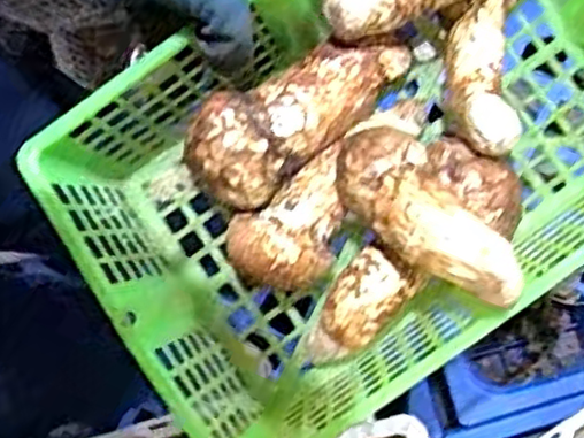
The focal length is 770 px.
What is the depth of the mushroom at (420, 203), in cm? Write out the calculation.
Opposite edges: (344, 140), (514, 303)
Actual size: about 12.4 cm
Apparent size = sqrt((514 - 344)^2 + (303 - 140)^2) = 236 px
Distance from the camera = focal length * actual size / apparent size = 770 * 12.4 / 236 = 40.5 cm
